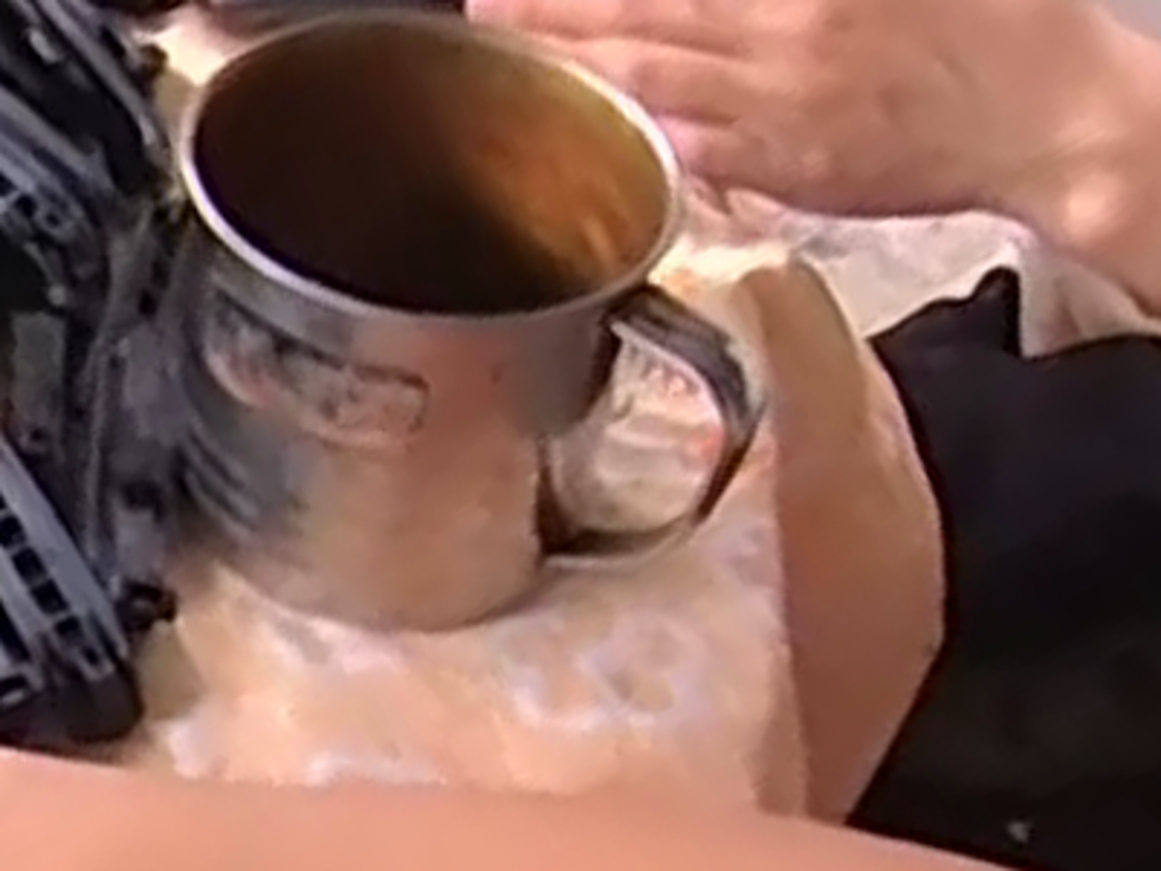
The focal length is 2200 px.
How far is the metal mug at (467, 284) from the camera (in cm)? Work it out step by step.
Endpoints: (445, 13), (445, 633)
True size ≈ 12.6 cm
Size in the image = 633 − 13 = 620 px
Depth = focal length × true size / size in the image = 2200 × 12.6 / 620 = 44.7 cm
